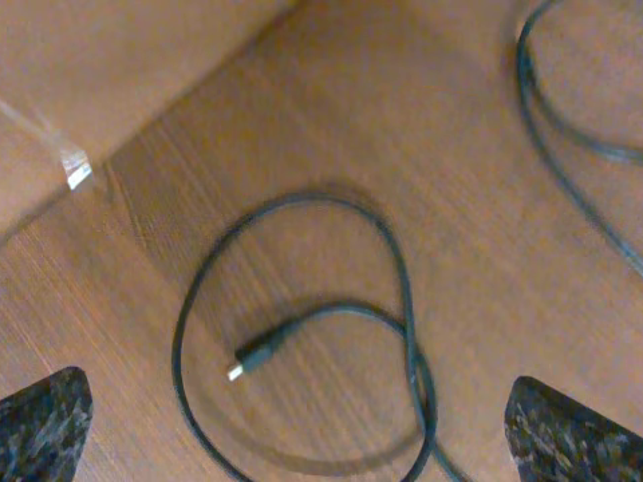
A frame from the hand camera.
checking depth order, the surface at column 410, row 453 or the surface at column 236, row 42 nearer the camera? The surface at column 410, row 453
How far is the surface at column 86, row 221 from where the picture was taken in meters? 0.309 meters
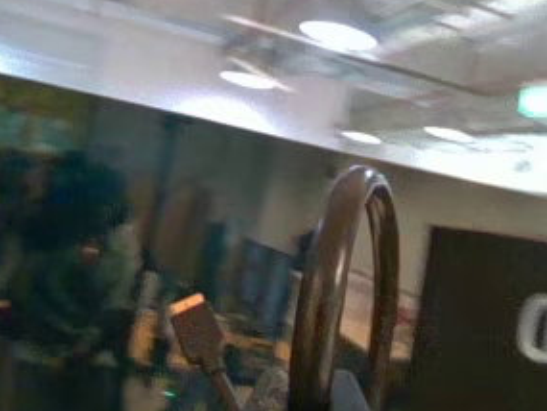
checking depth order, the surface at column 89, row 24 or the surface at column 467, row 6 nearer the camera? The surface at column 89, row 24
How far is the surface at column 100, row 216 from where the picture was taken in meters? 0.653 meters
